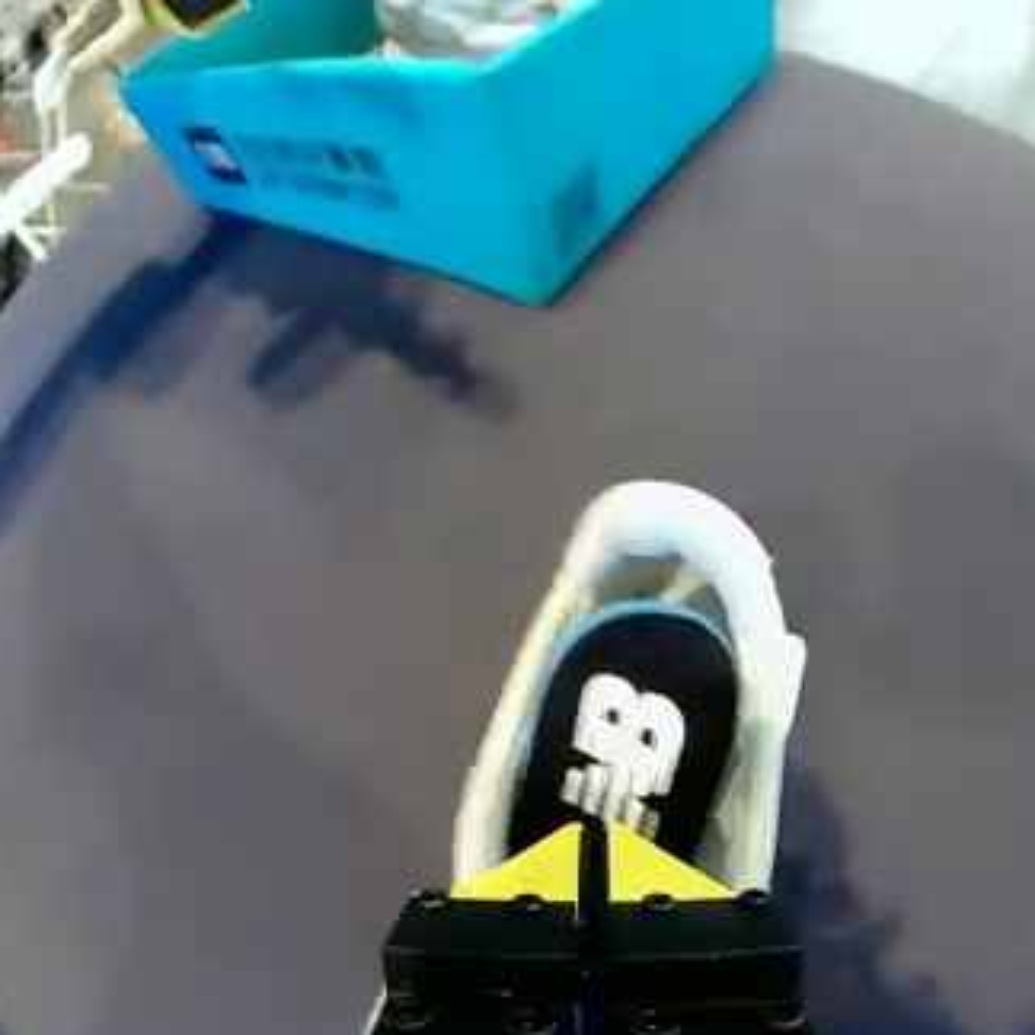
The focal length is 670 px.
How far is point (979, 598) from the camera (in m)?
0.25
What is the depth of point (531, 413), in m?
0.30
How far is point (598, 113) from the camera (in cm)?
25.8
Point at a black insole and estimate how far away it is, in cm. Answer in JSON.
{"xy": [634, 729], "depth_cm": 16.6}
